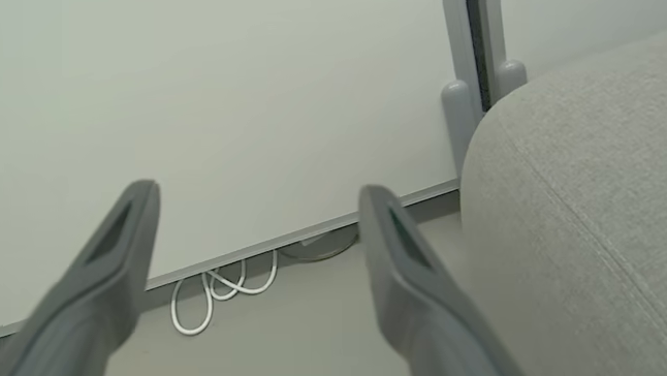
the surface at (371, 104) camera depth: 71.7 centimetres
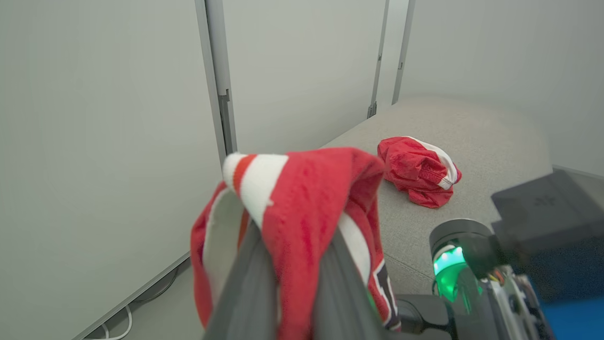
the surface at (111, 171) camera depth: 51.4 centimetres
